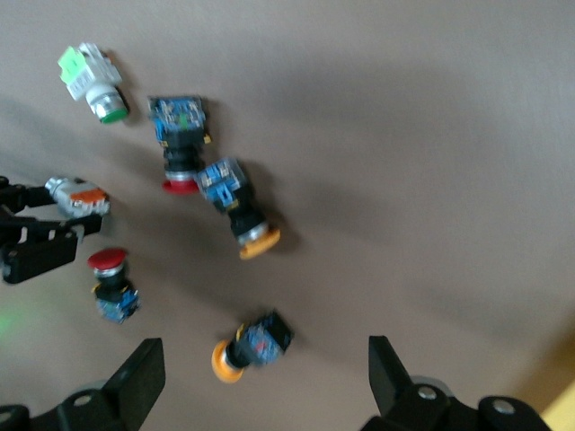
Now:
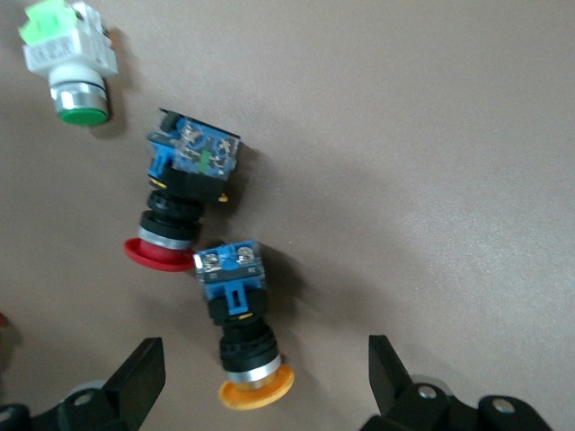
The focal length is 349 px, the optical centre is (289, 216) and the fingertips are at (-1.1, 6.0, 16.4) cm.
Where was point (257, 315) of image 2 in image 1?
[244, 201]
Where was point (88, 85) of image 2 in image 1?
[108, 96]
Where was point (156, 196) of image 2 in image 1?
[166, 152]
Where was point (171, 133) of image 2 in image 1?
[157, 110]
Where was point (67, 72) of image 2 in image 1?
[94, 92]
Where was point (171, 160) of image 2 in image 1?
[163, 128]
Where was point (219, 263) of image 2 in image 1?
[209, 177]
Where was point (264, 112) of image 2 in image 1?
[216, 70]
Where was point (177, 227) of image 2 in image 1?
[185, 166]
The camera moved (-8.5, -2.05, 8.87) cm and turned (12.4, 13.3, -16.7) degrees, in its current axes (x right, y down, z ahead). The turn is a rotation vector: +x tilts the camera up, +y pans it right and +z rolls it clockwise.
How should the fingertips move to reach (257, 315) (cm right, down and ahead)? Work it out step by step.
Match in image 1: (244, 201)
Lens distortion: small
Corrected for the turn = (244, 201) rotated by (-12.4, -13.3, 16.7) degrees = (153, 252)
Disparity in x = 153 - 257 = -104 px
Pixels from centre = 153 - 289 = -136 px
Depth = (focal length * move right - pixels from centre * move ahead) / disparity = (349 * (-8.5) - (-136) * 8.87) / (-104) = (-2966.5 - (-1206.32)) / (-104) = -1760.18 / (-104) = 16.9 cm
Right of the camera = (x - centre x) * depth / focal length = (257 - 289) * 16.9 / 349 = -1.5 cm
Down from the camera = (y - centre y) * depth / focal length = (315 - 216) * 16.9 / 349 = 4.8 cm
Offset = (right, down, depth) - fingertips = (-1.5, 4.8, 16.9) - (-1.1, 6.0, 16.4) = (-0.4, -1.2, 0.5) cm
Between the fingers? maybe
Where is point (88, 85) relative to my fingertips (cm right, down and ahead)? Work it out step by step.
Match in image 1: (108, 96)
Lens distortion: small
Corrected for the turn = (108, 96) rotated by (-12.4, -13.3, 16.7) degrees = (46, 102)
Disparity in x = 46 - 88 = -42 px
Pixels from centre = 46 - 289 = -243 px
Depth = (focal length * move right - pixels from centre * move ahead) / disparity = (349 * (-8.5) - (-243) * 8.87) / (-42) = (-2966.5 - (-2155.41)) / (-42) = -811.09 / (-42) = 19.3 cm
Right of the camera: about -11.3 cm
Down from the camera: about -7.4 cm
Offset = (right, down, depth) - fingertips = (-11.3, -7.4, 19.3) - (-1.1, 6.0, 16.4) = (-10.2, -13.4, 2.9) cm
Between the fingers? no
